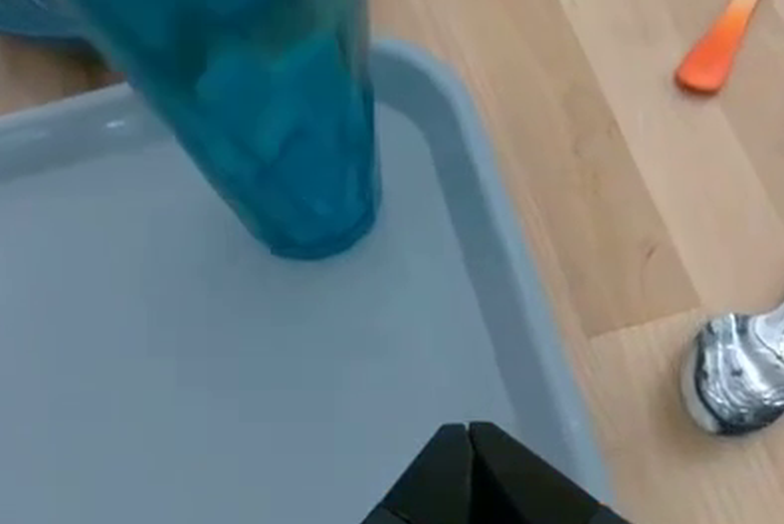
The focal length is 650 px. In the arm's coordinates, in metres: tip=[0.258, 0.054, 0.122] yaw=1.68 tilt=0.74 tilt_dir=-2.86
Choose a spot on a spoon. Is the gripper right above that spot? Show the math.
Spoon: pixel (743, 373)
Spot straight below the gripper: (486, 522)
Gap right in the picture: about 0.092 m
Gap up in the picture: about 0.048 m
Picture right, in the arm's axes = (cos(yaw), sin(yaw)) = (cos(1.68), sin(1.68)) = (-0.109, 0.994)
Picture up, in the arm's axes = (-sin(yaw), cos(yaw)) = (-0.994, -0.109)
Move = gap right * picture right + gap up * picture up = 0.092 * (-0.109, 0.994) + 0.048 * (-0.994, -0.109) = (-0.058, 0.086) m
Goal = tip + move = (0.258, 0.054) + (-0.058, 0.086) = (0.200, 0.140) m
Distance to move = sqrt((-0.058)^2 + 0.086^2) = 0.104 m
Lined up (within 0.02 m)? 0.104 >= 0.02, so no
